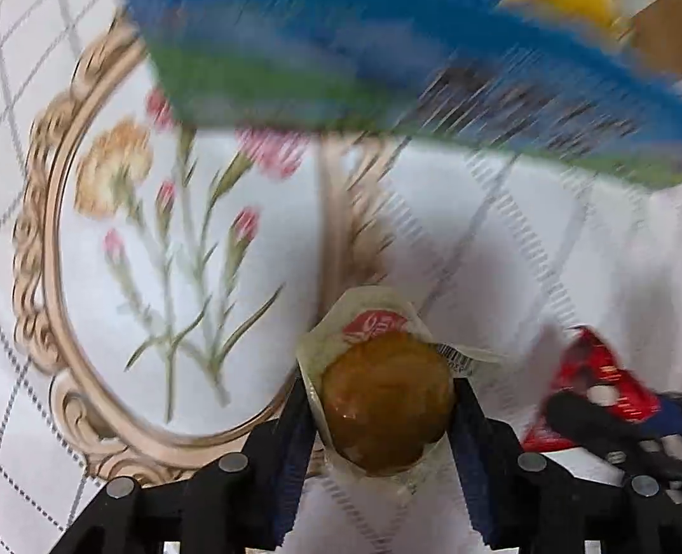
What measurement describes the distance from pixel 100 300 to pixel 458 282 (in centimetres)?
19.0

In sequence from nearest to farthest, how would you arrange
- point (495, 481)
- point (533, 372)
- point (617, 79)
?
point (495, 481) → point (617, 79) → point (533, 372)

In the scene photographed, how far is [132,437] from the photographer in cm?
17.6

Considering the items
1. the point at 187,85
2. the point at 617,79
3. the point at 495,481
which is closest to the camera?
the point at 495,481

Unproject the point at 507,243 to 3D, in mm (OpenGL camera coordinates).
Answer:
(94, 19, -207)

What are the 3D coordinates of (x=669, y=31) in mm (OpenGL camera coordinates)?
(196, 156, -138)

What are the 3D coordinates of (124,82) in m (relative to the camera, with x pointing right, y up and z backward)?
(-0.126, 0.110, -0.178)

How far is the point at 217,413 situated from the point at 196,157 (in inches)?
5.13

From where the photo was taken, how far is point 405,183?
0.198 metres

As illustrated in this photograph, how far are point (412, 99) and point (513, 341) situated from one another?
142 mm

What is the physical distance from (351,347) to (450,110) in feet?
0.366

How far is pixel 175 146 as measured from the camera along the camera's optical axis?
0.597 ft

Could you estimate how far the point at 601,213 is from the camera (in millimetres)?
223

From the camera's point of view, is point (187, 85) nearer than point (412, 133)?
Yes

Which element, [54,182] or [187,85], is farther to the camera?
[54,182]

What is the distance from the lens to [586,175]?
0.220 meters

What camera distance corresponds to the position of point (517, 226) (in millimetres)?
208

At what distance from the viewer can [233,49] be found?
11.0cm

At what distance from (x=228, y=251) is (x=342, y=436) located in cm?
11.9

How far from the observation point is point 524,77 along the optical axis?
4.52 inches

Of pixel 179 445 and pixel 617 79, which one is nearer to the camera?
pixel 617 79

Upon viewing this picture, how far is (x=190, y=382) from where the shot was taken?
18.4 cm

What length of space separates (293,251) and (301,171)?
1.61 inches
